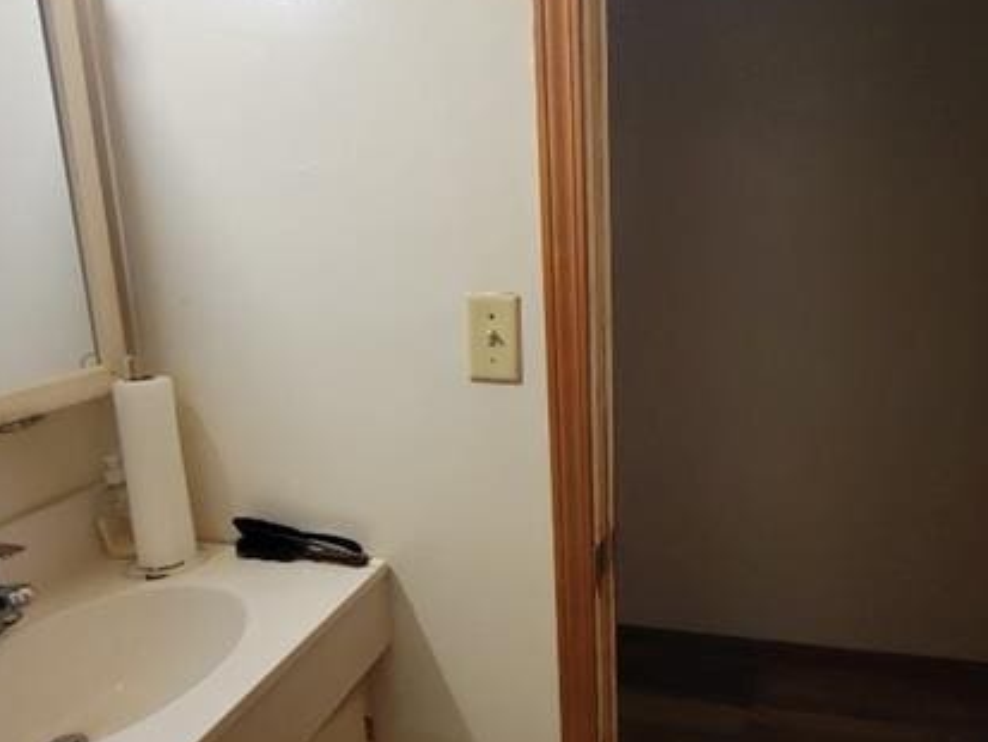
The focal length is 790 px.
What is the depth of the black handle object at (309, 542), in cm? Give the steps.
Opposite edges: (234, 536), (369, 557)
True span ~ 21.1 cm
Span in pixels = sqrt((369 - 234)**2 + (557 - 536)**2) = 137 px
Depth = focal length * true span / span in pixels = 790 * 21.1 / 137 = 121.7 cm
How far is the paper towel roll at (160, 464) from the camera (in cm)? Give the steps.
Opposite edges: (141, 377), (169, 573)
True span ~ 29.1 cm
Span in pixels = sqrt((169 - 141)**2 + (573 - 377)**2) = 198 px
Depth = focal length * true span / span in pixels = 790 * 29.1 / 198 = 116.1 cm
